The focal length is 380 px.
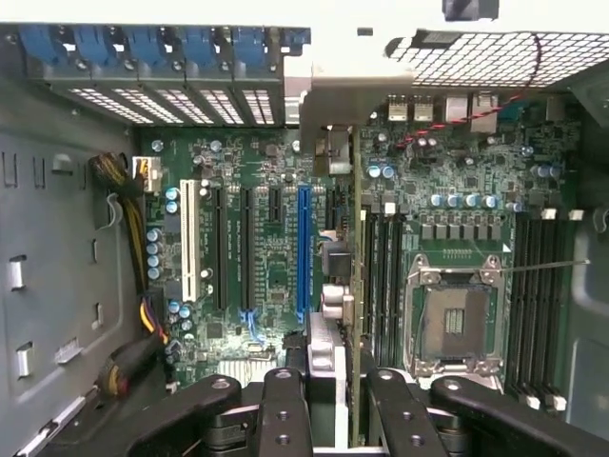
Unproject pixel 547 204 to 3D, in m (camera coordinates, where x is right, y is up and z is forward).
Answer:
(0.182, 0.022, 0.277)

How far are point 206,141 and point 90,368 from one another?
0.162m

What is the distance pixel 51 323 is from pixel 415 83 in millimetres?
238

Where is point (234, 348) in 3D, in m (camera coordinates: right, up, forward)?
(-0.052, -0.087, 0.281)

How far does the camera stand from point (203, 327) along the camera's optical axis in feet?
0.915

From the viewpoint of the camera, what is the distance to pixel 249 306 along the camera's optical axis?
0.889 ft

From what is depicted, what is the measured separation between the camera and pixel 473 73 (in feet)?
0.691

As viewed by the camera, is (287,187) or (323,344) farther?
(287,187)

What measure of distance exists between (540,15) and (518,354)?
251mm

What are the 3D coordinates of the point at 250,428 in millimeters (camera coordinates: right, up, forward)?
(-14, -50, 96)

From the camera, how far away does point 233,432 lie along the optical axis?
0.094m

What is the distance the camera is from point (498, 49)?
175 millimetres

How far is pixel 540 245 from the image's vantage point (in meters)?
0.280

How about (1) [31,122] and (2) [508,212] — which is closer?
(1) [31,122]

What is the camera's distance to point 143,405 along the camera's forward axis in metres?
0.226

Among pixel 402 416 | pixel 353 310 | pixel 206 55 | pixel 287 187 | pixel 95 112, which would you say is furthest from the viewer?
pixel 287 187

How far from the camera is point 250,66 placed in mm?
158

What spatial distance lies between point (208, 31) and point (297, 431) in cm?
14.2

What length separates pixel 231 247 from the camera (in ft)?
0.898

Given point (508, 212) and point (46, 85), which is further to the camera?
point (508, 212)

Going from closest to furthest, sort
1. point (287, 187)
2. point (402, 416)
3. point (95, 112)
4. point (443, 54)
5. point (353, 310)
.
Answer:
1. point (402, 416)
2. point (353, 310)
3. point (443, 54)
4. point (95, 112)
5. point (287, 187)

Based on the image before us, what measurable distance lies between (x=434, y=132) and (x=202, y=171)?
0.556 feet

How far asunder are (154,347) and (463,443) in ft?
0.607
